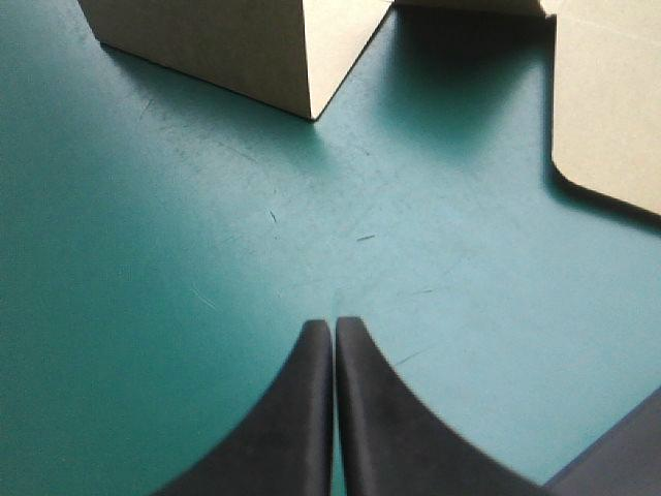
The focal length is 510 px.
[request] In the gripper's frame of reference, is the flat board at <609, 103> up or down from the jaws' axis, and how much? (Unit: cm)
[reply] Up: 3.4 centimetres
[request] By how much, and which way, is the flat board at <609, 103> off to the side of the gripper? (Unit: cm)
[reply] Right: 15.0 centimetres
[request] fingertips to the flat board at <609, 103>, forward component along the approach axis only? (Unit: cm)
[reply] 17.5 centimetres
